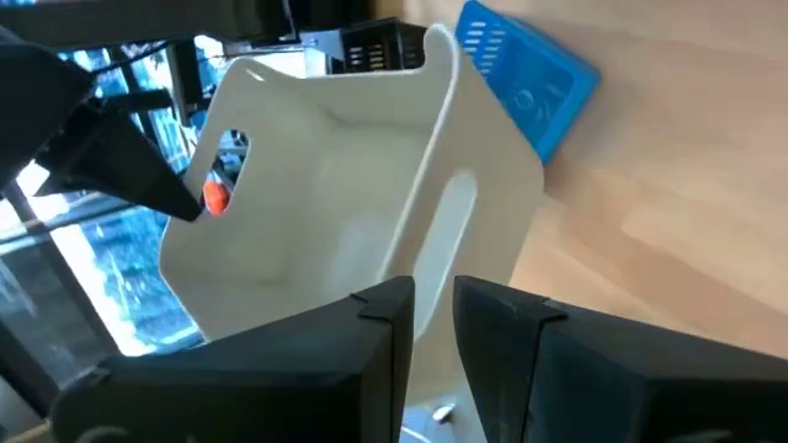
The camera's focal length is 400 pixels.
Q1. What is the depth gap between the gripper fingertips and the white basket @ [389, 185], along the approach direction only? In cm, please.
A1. Around 16.4 centimetres.

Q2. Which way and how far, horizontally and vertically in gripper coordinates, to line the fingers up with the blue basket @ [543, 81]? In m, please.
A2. Right: 0.112 metres, up: 0.056 metres.

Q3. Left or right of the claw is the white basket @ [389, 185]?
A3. Left.

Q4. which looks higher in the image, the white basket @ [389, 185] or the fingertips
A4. The white basket @ [389, 185].

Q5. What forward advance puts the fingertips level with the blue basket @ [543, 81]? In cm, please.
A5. Around 26.1 centimetres.

